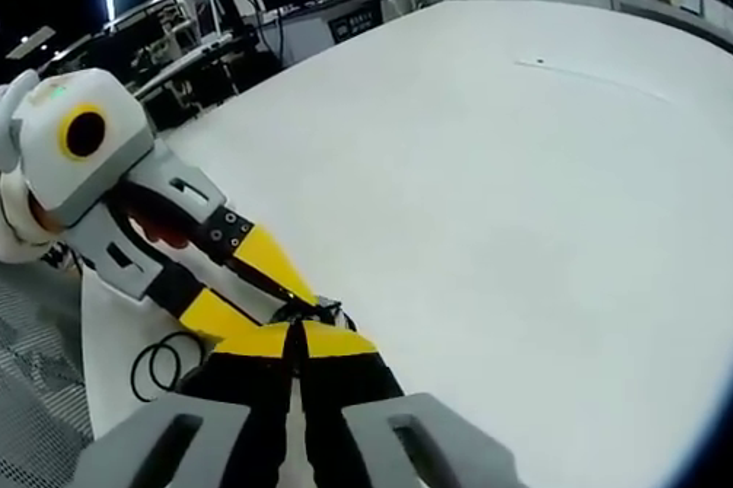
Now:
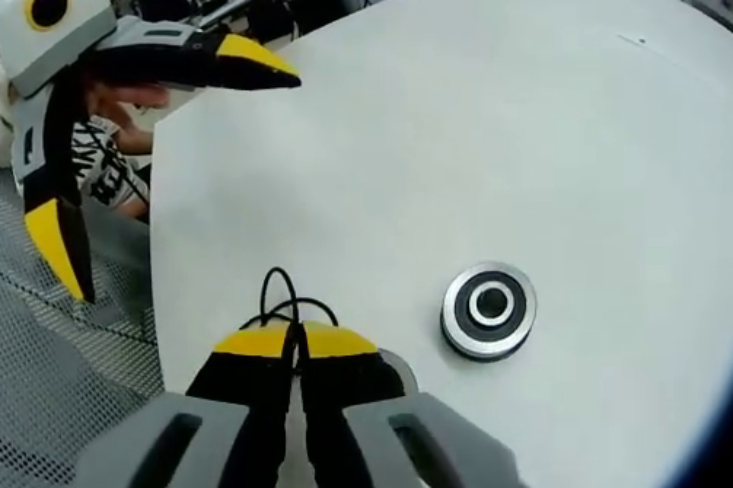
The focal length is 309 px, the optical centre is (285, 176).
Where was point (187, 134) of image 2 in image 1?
hidden
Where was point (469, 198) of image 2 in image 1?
[317, 241]
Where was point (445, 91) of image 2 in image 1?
[320, 148]
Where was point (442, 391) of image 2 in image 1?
hidden
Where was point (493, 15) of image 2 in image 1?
[389, 66]
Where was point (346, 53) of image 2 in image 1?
[250, 120]
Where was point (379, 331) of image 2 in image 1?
hidden
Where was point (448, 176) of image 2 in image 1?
[302, 225]
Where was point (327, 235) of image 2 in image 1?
[202, 279]
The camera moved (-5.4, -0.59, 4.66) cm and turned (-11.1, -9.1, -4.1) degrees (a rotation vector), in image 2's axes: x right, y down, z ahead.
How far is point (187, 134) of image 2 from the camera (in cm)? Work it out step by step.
Match in image 1: hidden, so can't triangulate
Depth by eye ≈ 39.7 cm
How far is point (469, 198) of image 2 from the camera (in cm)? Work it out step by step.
Match in image 1: (317, 241)
Lens distortion: too large to triangulate
Depth by eye ≈ 15.4 cm
